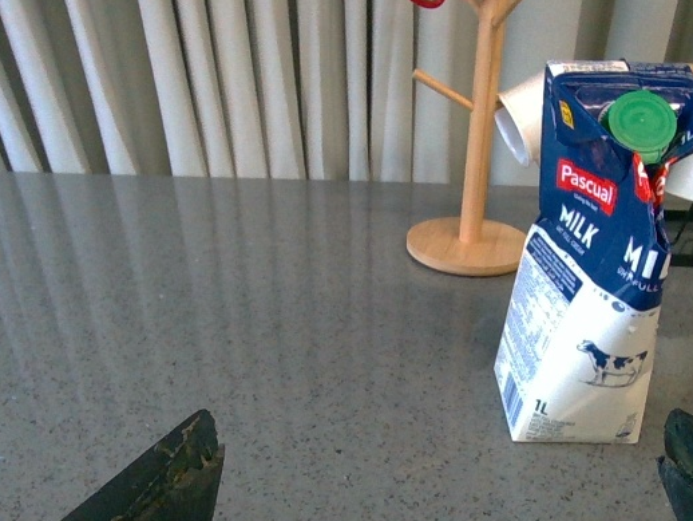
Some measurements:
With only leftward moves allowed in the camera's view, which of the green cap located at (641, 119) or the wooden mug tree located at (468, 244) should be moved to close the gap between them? The green cap.
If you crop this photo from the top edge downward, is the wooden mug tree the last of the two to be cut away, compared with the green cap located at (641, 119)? Yes.
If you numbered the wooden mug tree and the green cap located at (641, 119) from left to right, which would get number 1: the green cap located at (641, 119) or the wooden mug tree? The wooden mug tree.
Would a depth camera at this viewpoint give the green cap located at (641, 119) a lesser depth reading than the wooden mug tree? Yes.
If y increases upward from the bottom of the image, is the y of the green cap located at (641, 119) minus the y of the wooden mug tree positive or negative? Positive.
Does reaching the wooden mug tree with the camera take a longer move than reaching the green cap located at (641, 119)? Yes.
